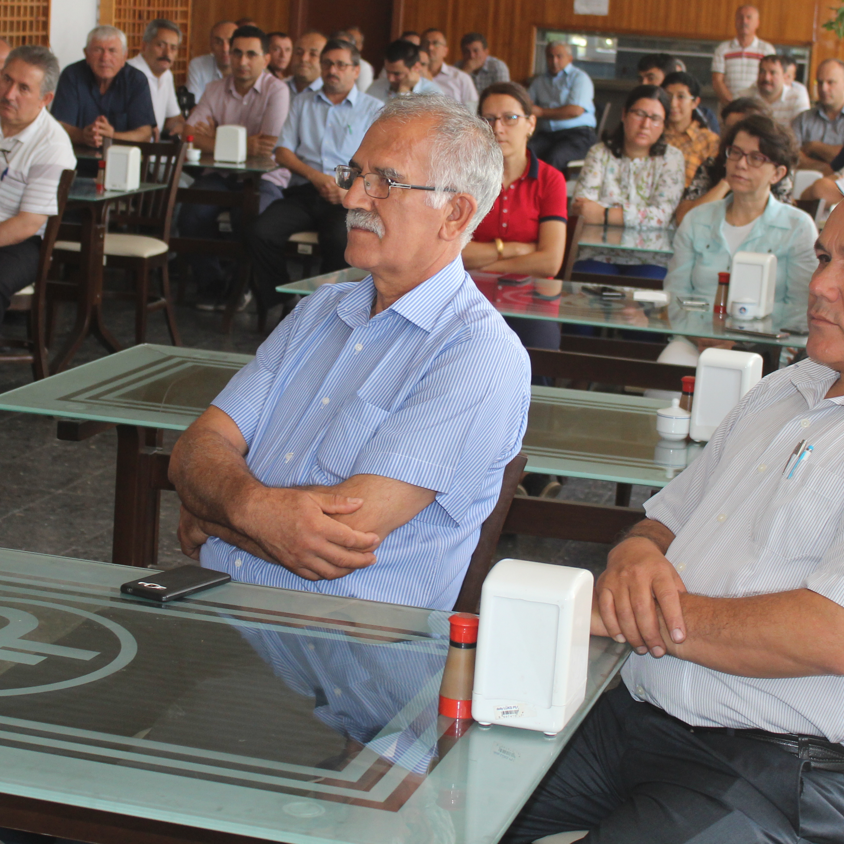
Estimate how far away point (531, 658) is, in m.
1.470
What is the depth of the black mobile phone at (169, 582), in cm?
181.7
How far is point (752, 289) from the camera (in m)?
4.160
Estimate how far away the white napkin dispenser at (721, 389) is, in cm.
283.6
